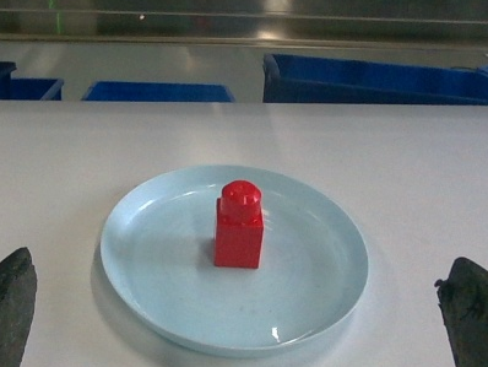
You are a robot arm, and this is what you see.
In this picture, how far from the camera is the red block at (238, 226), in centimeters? 31.9 cm
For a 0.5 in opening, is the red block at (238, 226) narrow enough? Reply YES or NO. NO
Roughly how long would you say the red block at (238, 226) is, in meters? 0.060 m
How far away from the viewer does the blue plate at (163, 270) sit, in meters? 0.336 m
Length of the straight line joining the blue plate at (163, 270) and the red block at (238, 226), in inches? 2.4 in
